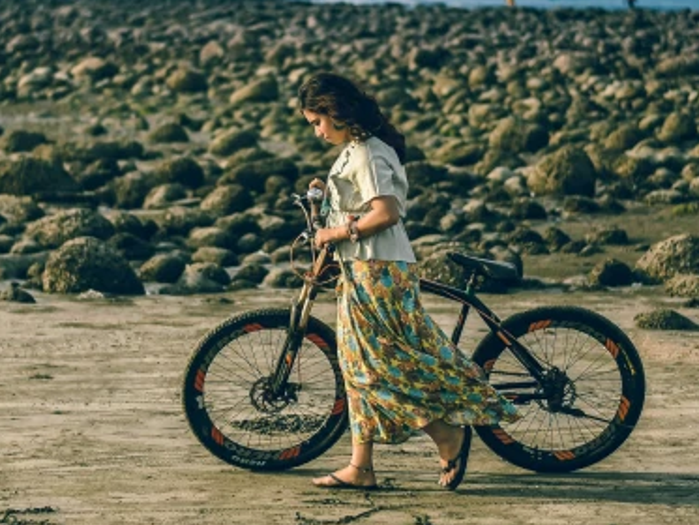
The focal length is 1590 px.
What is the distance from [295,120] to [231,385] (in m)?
16.8

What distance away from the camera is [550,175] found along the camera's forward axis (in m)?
16.4

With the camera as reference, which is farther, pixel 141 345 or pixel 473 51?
pixel 473 51

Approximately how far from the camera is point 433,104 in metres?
26.8

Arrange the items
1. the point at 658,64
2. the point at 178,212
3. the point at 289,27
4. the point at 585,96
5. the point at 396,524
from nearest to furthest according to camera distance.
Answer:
the point at 396,524 < the point at 178,212 < the point at 585,96 < the point at 658,64 < the point at 289,27

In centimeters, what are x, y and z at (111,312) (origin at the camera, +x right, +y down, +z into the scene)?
(-165, 35, 1105)

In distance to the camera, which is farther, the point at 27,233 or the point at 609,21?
the point at 609,21

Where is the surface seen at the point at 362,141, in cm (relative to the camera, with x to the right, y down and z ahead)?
(5, -48, 629)

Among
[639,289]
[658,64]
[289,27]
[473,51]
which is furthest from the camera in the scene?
[289,27]

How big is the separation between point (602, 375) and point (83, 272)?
5.80 metres

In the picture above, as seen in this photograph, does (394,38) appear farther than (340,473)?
Yes

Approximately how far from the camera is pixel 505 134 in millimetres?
19952

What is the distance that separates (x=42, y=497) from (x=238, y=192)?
9282mm

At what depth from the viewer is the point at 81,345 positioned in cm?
986

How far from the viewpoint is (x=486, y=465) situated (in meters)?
7.07

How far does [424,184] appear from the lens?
16898mm

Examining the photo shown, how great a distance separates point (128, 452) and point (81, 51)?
32425 millimetres

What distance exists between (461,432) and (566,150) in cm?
1047

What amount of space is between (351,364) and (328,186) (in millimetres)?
721

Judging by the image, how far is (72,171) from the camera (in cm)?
1765

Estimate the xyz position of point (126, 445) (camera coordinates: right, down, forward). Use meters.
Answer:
(-1.03, 0.84, 7.38)

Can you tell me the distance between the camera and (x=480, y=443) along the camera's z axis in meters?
7.45

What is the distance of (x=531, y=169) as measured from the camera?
1693 cm
